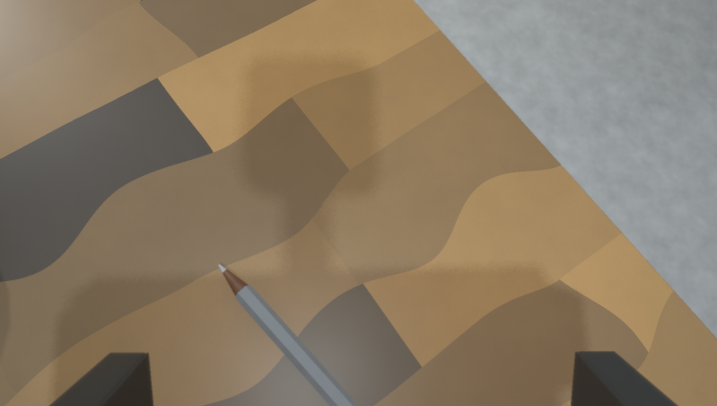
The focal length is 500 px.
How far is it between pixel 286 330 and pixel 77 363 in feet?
0.286

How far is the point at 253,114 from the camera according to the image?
10.17 inches

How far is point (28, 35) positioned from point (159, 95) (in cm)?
7.7

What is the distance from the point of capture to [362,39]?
0.934ft

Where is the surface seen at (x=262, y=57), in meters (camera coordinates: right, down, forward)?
(-0.053, -0.080, 0.272)

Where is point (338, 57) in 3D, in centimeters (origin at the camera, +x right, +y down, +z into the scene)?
(-1.1, -8.1, 27.8)

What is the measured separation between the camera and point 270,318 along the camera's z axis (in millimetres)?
214

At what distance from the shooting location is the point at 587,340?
0.775 feet

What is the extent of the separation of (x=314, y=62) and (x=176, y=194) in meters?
0.104

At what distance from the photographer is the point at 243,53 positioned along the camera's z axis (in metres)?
0.271

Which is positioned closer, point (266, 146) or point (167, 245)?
point (167, 245)

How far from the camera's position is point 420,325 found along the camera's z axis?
22.9 cm

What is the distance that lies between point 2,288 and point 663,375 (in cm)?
30.2

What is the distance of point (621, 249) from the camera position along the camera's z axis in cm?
25.6

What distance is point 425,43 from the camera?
0.948 ft

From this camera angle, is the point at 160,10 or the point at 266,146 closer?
the point at 266,146

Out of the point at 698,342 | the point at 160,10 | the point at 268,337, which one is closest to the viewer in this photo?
the point at 268,337
